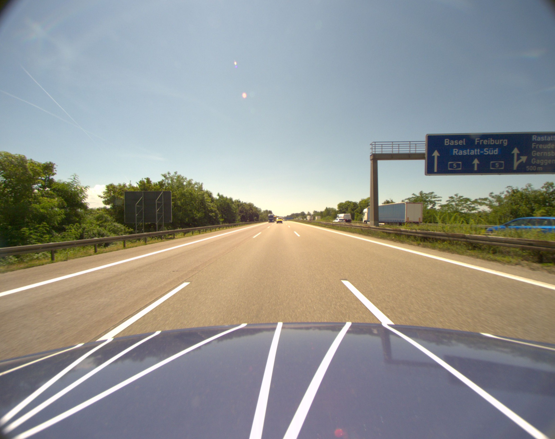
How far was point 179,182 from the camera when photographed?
99.1 feet

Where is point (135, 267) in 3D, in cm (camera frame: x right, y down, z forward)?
(-529, 177, 760)

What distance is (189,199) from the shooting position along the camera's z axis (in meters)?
31.9

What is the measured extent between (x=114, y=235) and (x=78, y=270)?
40.1 feet

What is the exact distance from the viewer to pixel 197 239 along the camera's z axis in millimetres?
17407

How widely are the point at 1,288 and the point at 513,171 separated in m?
30.3

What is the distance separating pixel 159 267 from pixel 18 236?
8.77 meters

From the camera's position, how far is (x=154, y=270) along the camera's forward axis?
6.91 m

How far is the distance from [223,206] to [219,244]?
42651 mm

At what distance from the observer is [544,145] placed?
657 inches

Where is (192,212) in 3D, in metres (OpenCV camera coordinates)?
(-13.31, -1.08, 32.08)

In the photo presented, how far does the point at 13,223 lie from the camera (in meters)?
11.9

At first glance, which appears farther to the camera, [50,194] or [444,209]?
[444,209]

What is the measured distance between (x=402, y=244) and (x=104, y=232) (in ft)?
65.4

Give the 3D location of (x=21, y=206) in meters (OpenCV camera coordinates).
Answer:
(-13.68, -0.68, 11.04)

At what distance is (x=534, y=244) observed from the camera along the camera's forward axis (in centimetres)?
640

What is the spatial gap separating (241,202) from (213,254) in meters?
71.1

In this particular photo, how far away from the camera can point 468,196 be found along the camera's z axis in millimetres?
35396

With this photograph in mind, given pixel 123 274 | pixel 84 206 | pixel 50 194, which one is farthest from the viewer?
pixel 84 206

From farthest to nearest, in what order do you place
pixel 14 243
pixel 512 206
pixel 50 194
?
1. pixel 512 206
2. pixel 50 194
3. pixel 14 243

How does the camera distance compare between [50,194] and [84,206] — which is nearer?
[50,194]

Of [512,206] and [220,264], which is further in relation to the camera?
[512,206]

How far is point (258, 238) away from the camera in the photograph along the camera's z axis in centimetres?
1732
